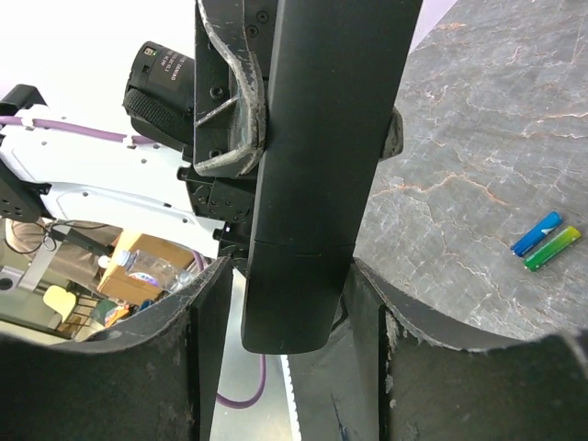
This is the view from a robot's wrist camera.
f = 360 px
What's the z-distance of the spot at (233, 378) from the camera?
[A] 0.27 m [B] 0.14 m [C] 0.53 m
C
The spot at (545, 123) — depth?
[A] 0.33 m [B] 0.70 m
A
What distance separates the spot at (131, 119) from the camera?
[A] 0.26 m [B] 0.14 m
A
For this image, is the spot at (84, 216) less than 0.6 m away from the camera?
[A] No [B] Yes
B
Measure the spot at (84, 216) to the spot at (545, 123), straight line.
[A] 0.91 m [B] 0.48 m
B
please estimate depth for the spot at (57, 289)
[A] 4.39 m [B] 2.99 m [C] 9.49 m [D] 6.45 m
A
